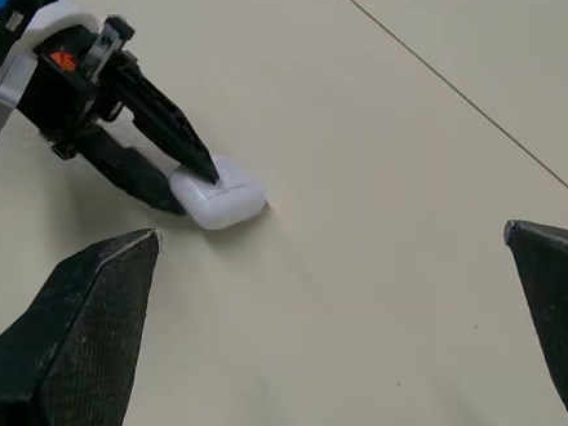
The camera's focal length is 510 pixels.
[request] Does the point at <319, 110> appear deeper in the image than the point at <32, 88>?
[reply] yes
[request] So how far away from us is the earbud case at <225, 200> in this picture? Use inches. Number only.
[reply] 10.5
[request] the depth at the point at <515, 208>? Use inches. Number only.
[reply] 11.5
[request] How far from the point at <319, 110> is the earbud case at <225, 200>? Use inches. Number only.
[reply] 4.9
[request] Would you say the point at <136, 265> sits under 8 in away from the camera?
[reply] yes
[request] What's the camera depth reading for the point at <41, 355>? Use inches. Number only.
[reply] 2.4
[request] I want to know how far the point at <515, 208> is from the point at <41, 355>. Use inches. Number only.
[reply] 11.2
